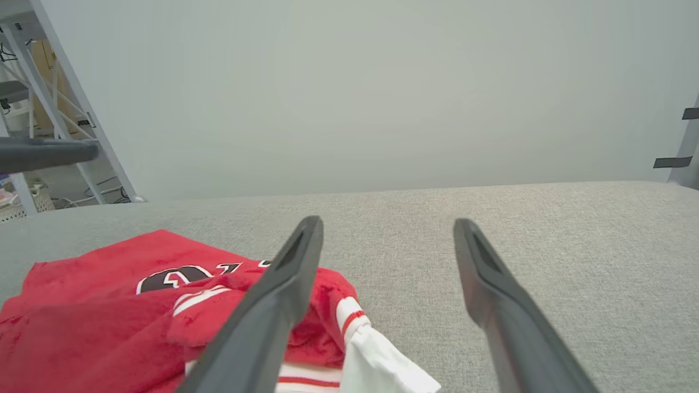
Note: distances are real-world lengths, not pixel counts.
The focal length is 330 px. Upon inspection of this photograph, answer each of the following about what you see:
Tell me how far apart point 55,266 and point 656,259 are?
0.593 meters

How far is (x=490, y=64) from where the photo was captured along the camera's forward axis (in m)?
0.535

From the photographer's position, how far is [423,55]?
0.549m

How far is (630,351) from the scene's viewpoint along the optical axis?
0.636 ft

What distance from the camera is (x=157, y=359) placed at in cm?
21.6

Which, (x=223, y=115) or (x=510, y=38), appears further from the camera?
(x=223, y=115)

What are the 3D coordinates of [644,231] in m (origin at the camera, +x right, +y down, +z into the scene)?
(0.289, 0.034, 0.295)

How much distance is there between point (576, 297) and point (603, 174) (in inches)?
19.17

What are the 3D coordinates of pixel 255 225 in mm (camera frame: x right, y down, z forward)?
(-109, 34, 397)

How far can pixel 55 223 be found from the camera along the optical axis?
19.70 inches

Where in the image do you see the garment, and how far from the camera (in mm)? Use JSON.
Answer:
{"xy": [115, 332], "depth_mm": 235}

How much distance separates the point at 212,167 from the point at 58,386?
58.3 centimetres

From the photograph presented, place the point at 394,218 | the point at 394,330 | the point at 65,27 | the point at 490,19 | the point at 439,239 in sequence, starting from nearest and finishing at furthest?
the point at 394,330 → the point at 439,239 → the point at 394,218 → the point at 490,19 → the point at 65,27

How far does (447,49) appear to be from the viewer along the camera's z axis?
538mm

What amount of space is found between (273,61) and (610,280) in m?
0.592

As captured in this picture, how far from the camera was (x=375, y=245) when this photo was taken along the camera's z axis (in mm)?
328

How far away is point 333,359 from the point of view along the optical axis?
0.206 meters

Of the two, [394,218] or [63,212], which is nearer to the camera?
[394,218]
